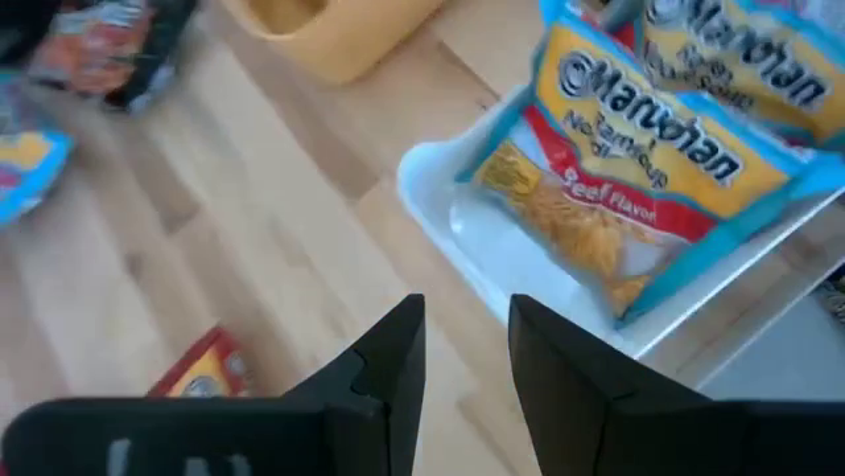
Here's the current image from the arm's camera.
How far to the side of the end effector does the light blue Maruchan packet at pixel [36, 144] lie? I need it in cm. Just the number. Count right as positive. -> -33.9
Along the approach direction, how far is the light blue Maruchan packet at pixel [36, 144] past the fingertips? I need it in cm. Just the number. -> 26.1
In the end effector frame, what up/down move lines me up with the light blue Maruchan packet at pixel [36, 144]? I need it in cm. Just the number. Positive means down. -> -0.8
